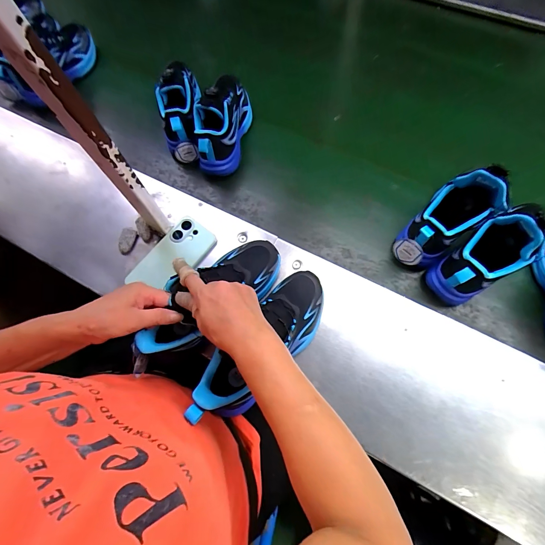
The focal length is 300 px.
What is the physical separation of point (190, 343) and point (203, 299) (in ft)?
0.365

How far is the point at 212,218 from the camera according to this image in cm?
55.7

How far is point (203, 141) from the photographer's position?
0.519m

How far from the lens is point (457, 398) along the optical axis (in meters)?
0.433

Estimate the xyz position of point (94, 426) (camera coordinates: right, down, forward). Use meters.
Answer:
(-0.137, 0.118, 0.228)

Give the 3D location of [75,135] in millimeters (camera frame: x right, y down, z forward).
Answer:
(-211, -147, 316)

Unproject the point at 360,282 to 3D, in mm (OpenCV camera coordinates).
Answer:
(150, 17, 502)

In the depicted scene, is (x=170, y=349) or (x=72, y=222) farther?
(x=72, y=222)

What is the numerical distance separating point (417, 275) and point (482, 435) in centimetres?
25.4

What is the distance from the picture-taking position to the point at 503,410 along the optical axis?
1.390 feet

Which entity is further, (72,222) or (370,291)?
(72,222)

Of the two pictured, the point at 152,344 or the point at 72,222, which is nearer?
the point at 152,344

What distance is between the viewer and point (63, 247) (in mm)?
541

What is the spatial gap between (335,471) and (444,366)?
29.9 cm

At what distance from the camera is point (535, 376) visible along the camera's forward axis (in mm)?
439

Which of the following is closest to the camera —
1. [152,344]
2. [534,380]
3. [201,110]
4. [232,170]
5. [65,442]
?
[65,442]

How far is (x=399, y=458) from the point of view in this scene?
1.338 feet

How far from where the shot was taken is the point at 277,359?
0.289m

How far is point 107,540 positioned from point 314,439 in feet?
0.513

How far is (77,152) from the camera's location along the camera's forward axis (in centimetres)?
60.2

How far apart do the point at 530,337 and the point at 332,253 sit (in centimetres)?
34.1

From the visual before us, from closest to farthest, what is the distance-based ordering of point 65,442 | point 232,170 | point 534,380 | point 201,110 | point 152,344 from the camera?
point 65,442
point 152,344
point 534,380
point 201,110
point 232,170

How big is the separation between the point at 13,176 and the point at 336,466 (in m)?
0.776
